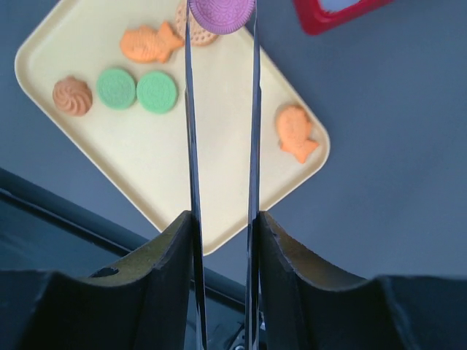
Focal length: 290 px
Q1. With y measured upward from the image's bottom edge, is the y of the tan round patterned cookie at (201,38) less than the y of the fish-shaped orange cookie at (294,127)?
A1. No

Q2. If the aim is to nudge the fish-shaped orange cookie at (294,127) so it ends up further from the tan round patterned cookie at (201,38), should the gripper contact the fish-shaped orange cookie at (294,127) on its right or left side from the camera's perspective?
A2. Left

Q3. Viewing this photo the right way up, on which side of the tan round patterned cookie at (201,38) does the fish-shaped orange cookie at (294,127) appear: right or left?
A3. Right

